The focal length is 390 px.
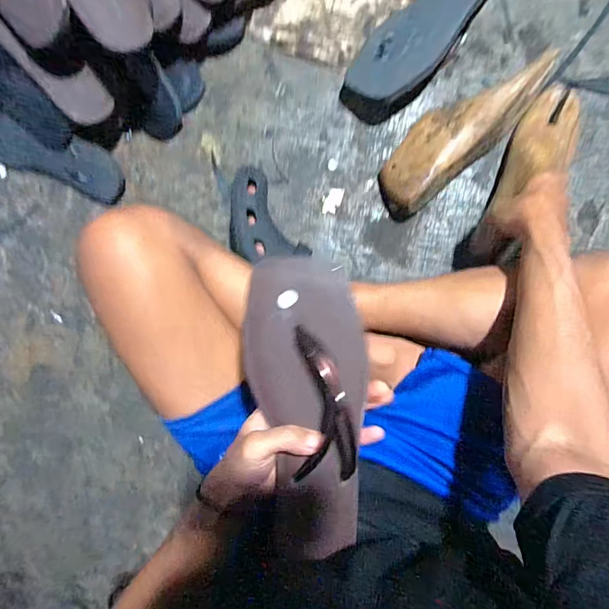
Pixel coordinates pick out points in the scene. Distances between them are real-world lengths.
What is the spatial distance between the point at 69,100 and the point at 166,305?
343 mm

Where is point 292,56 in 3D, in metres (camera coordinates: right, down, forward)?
(-0.014, -0.336, 0.588)

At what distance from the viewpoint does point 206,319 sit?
403 mm

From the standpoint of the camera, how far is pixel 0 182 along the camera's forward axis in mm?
642

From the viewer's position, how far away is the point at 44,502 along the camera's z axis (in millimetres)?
672

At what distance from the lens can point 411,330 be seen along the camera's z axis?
0.487 m

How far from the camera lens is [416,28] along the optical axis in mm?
537

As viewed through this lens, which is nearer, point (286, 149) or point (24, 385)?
point (286, 149)

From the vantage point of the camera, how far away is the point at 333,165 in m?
0.592

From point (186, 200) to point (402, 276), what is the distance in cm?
33.8

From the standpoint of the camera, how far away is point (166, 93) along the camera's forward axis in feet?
1.878

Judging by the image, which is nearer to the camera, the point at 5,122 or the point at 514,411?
the point at 514,411

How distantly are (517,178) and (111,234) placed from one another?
1.529 ft

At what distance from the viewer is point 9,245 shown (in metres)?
0.645

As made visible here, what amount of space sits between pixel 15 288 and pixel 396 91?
0.640 meters

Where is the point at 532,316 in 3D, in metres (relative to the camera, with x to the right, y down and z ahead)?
(0.209, 0.013, 0.357)

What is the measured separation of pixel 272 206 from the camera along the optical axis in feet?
1.927

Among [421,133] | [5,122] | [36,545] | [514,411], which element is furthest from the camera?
[36,545]

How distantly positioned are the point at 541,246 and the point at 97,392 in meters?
0.663

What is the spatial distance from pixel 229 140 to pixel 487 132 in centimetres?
34.8

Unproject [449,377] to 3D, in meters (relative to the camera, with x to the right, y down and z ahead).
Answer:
(0.171, 0.088, 0.450)

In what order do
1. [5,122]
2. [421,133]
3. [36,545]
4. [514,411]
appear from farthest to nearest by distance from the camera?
[36,545]
[5,122]
[421,133]
[514,411]
